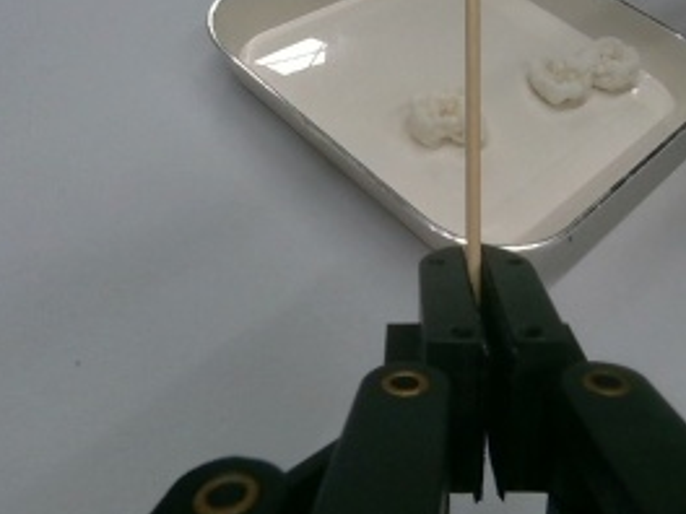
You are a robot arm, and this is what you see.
estimated depth of the surface at <414, 125>: 8 inches
estimated depth of the surface at <258, 281>: 6 inches
estimated depth of the surface at <42, 177>: 7 inches
estimated depth of the surface at <248, 380>: 6 inches
estimated depth of the surface at <320, 336>: 6 inches
estimated depth of the surface at <604, 315>: 6 inches
direct distance the surface at <414, 125>–the surface at <258, 281>: 3 inches
d(the surface at <385, 393>, the surface at <42, 177>): 6 inches
